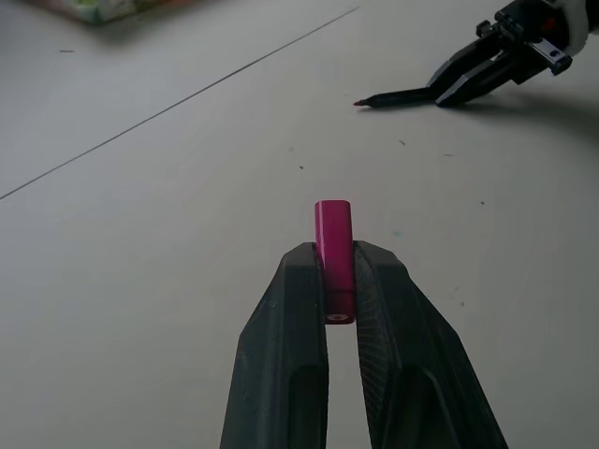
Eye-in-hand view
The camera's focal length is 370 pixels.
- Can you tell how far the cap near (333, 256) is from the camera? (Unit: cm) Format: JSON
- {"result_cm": 9.4}
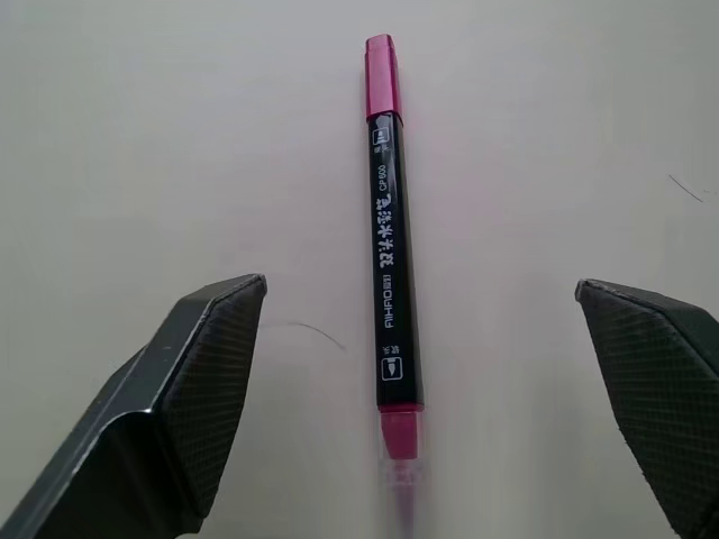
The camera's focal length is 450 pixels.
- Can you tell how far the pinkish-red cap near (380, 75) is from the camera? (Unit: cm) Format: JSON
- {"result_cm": 13.8}
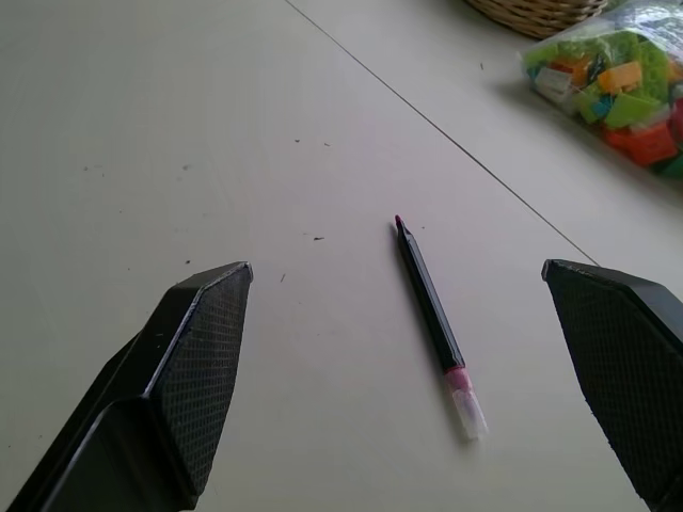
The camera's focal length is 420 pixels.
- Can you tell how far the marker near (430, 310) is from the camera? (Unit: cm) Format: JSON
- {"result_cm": 23.2}
